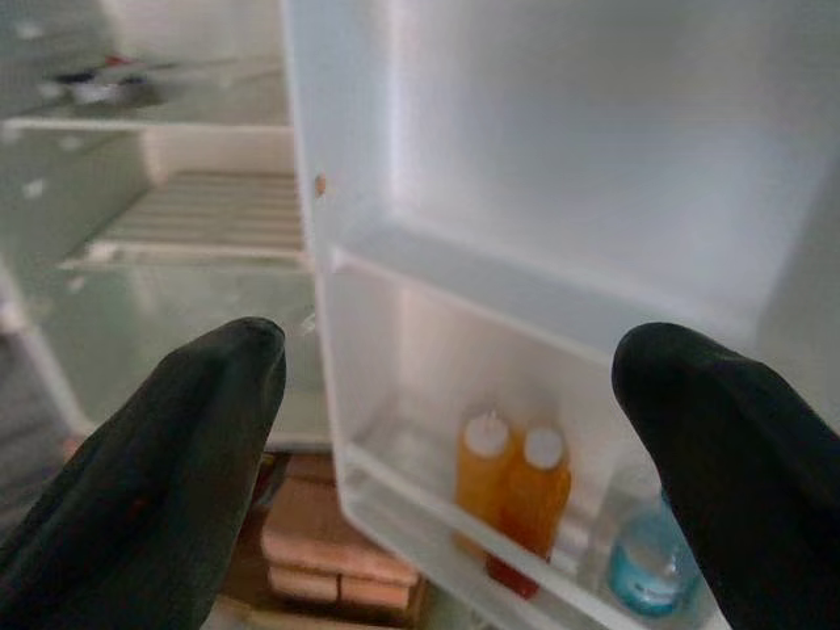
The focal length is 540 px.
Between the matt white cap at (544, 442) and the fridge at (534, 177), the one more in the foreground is the fridge.
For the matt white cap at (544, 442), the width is 0.03 meters.
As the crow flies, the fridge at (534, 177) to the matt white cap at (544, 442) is 0.22 meters.
